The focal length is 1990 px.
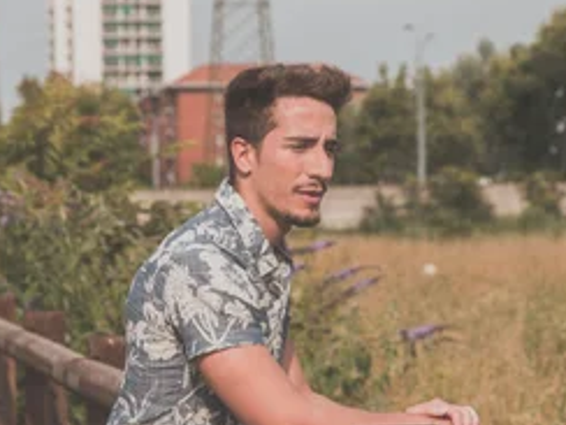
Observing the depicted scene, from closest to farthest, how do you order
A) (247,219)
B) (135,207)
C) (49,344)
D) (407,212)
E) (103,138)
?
(247,219) → (49,344) → (135,207) → (103,138) → (407,212)

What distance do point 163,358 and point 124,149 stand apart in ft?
37.5

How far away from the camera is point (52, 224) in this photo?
9.53m

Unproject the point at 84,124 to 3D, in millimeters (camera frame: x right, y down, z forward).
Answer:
(-1475, -657, 15070)

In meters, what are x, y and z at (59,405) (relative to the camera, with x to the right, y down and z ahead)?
(-0.75, 0.65, 6.75)

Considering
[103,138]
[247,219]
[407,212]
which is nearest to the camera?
[247,219]

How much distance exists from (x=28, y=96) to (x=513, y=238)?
24.6 m

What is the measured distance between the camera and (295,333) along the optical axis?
323 inches

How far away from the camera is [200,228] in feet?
11.6

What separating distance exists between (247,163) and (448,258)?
1018 inches

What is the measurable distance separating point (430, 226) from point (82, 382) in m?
56.6

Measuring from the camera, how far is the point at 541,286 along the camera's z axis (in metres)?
20.3

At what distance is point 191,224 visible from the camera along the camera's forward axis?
3.55 metres

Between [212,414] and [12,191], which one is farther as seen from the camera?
[12,191]

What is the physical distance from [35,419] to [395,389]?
3298mm

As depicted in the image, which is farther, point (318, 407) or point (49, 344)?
point (49, 344)

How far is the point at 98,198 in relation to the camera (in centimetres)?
969

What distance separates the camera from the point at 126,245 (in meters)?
9.34

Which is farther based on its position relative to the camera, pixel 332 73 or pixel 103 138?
pixel 103 138

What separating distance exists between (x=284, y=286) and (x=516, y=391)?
264 inches

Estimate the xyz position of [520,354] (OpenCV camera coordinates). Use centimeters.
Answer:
(149, 89, 1243)

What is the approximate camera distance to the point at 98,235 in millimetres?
9166

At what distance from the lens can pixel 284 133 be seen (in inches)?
141
